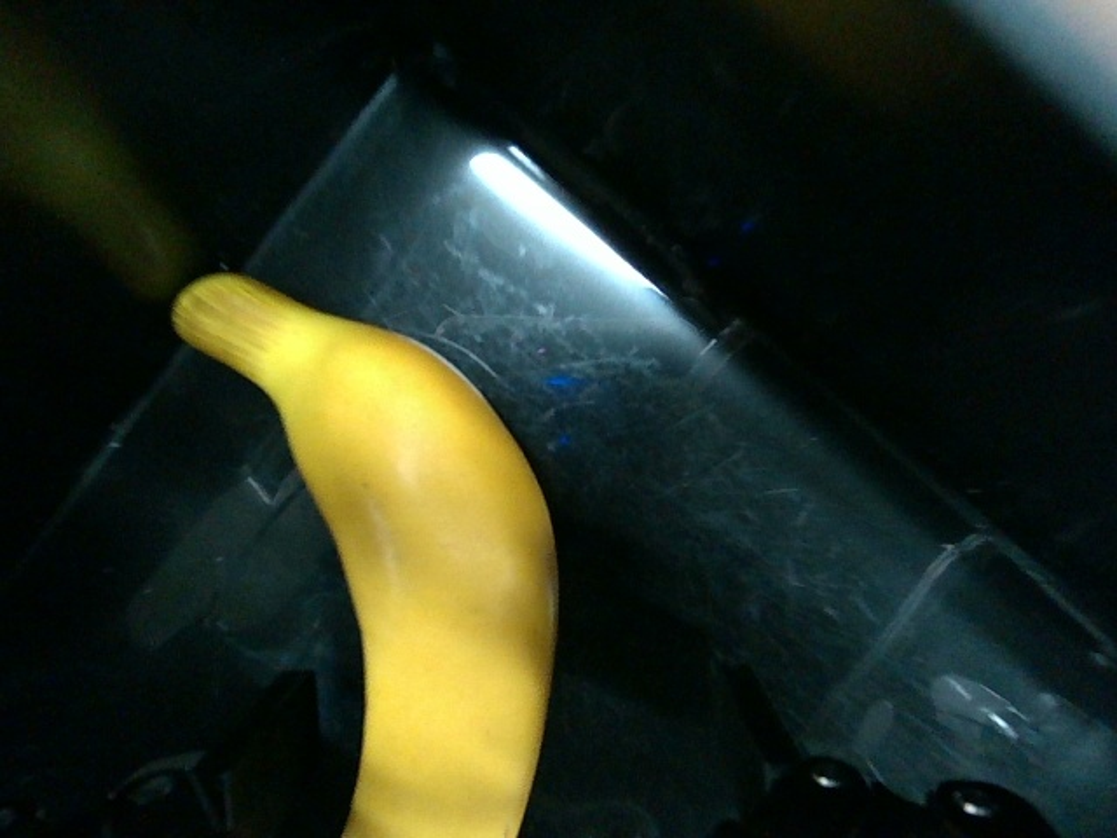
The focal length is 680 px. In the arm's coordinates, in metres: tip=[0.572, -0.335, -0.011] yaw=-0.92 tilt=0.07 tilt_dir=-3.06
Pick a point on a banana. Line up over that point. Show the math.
Banana: at (435, 576)
Where the gripper would land: (521, 682)
Offset right in the image: about -0.008 m
Offset up in the image: about 0.045 m
Image right, in the arm's axes = (cos(yaw), sin(yaw)) = (cos(-0.92), sin(-0.92)) = (0.606, -0.796)
Image up, in the arm's axes = (-sin(yaw), cos(yaw)) = (0.796, 0.606)
Move = offset right * image right + offset up * image up = -0.008 * (0.606, -0.796) + 0.045 * (0.796, 0.606) = (0.031, 0.034) m
Goal = tip + move = (0.572, -0.335) + (0.031, 0.034) = (0.603, -0.301) m
Distance to move = sqrt(0.031^2 + 0.034^2) = 0.046 m
Lined up before the move (within 0.02 m)? 0.046 >= 0.02, so no
